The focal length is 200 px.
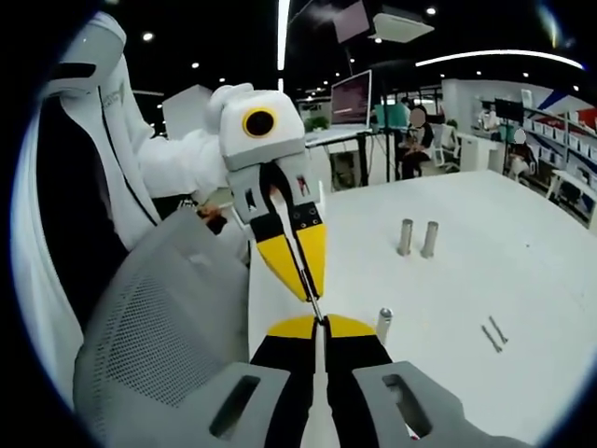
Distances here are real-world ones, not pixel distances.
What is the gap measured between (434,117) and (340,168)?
3.883 meters

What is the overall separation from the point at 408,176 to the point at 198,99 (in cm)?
444.2

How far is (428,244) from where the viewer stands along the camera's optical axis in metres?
0.290

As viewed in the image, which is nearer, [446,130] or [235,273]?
[235,273]

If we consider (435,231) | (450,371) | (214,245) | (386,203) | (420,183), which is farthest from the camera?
(420,183)

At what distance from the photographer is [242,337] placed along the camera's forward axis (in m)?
0.247

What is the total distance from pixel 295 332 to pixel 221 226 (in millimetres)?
906

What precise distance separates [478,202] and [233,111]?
65.3 centimetres

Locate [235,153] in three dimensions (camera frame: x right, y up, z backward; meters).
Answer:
(-0.063, 0.064, -0.153)

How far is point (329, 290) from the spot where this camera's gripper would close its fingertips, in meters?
0.164

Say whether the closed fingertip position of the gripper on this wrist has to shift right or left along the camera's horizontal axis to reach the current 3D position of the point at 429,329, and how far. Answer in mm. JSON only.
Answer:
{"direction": "right", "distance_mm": 146}

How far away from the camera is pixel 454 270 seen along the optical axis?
0.858 feet

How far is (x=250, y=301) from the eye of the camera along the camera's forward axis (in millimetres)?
286

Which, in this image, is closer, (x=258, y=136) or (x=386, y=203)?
(x=258, y=136)

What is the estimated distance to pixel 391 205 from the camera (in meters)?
0.489

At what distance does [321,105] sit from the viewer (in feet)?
15.107

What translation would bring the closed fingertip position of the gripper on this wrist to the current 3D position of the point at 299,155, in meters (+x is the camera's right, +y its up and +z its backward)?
(-0.013, 0.131, -0.053)

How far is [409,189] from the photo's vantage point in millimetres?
565

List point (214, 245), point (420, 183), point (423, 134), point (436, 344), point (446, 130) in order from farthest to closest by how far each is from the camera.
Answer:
point (446, 130)
point (423, 134)
point (420, 183)
point (214, 245)
point (436, 344)

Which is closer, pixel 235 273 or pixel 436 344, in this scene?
pixel 436 344

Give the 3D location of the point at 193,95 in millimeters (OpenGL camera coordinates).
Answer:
(-2587, 2965, -3116)

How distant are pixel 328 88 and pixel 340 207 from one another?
5424 mm

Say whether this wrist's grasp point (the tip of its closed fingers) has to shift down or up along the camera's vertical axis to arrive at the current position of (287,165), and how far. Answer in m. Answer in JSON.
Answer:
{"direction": "up", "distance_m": 0.119}

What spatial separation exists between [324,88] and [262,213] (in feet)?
18.783

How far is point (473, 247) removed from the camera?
29.2cm

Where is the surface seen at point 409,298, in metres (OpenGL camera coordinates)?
(0.141, -0.098, -0.242)

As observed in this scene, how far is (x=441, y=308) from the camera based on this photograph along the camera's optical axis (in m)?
0.211
